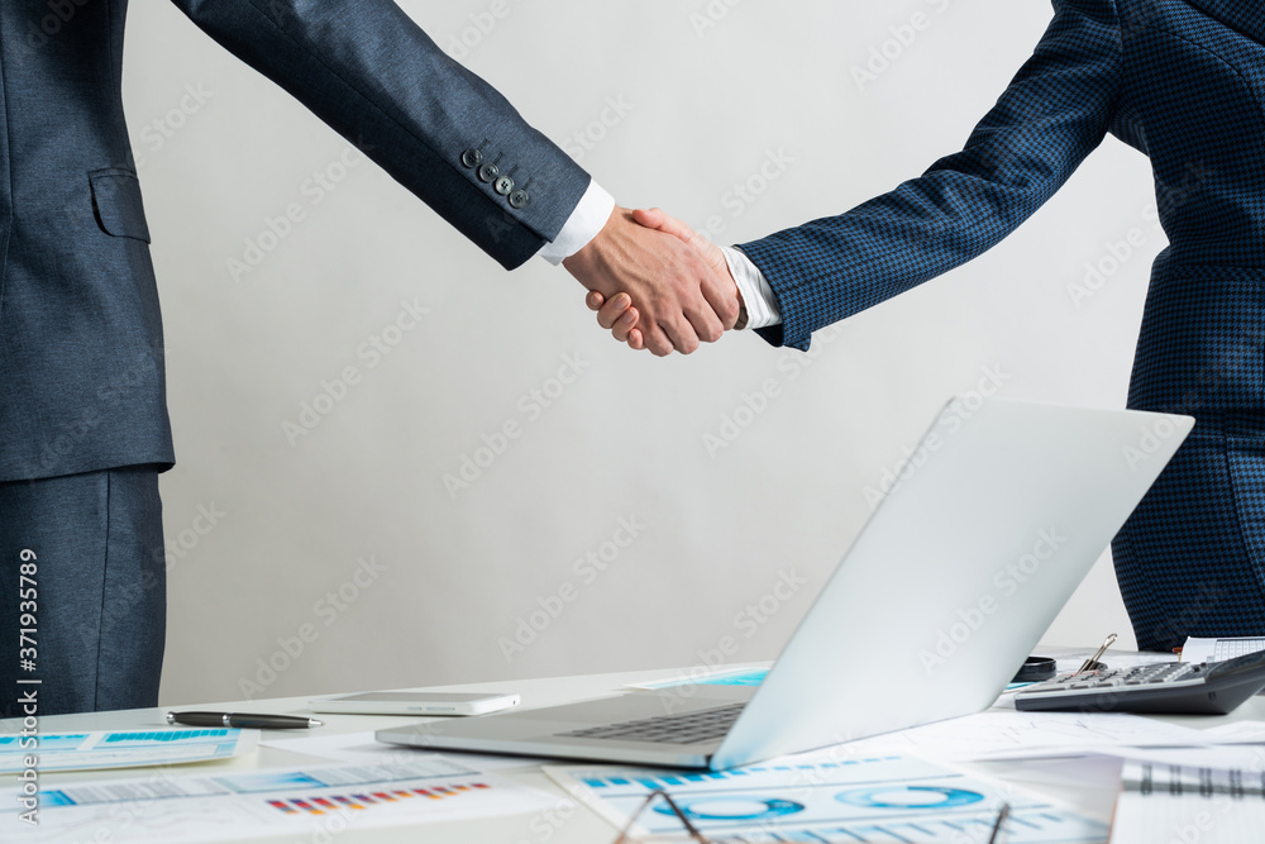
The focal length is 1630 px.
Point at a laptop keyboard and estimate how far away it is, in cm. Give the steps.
Location: (668, 726)
Edges: (558, 734), (736, 719)
Size in the image = sqrt((736 - 558)**2 + (734 - 719)**2) = 179 px
True size ~ 10.2 cm
Depth = focal length * true size / size in the image = 1630 * 10.2 / 179 = 92.9 cm
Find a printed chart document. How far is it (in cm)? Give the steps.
Location: (1029, 735)
Edges: (841, 745), (1198, 730)
Size in the image = sqrt((1198 - 841)**2 + (745 - 730)**2) = 357 px
True size ~ 20.3 cm
Depth = focal length * true size / size in the image = 1630 * 20.3 / 357 = 92.7 cm
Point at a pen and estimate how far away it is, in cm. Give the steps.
Location: (242, 720)
Edges: (167, 718), (323, 723)
Size in the image = sqrt((323 - 167)**2 + (723 - 718)**2) = 156 px
True size ~ 9.8 cm
Depth = focal length * true size / size in the image = 1630 * 9.8 / 156 = 102.4 cm
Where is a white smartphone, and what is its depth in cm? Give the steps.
Location: (416, 702)
Edges: (308, 705), (518, 702)
Size in the image = sqrt((518 - 308)**2 + (705 - 702)**2) = 210 px
True size ~ 14.4 cm
Depth = focal length * true size / size in the image = 1630 * 14.4 / 210 = 111.8 cm
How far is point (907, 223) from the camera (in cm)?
156.3
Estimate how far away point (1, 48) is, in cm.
138.2
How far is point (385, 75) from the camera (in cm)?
145.5
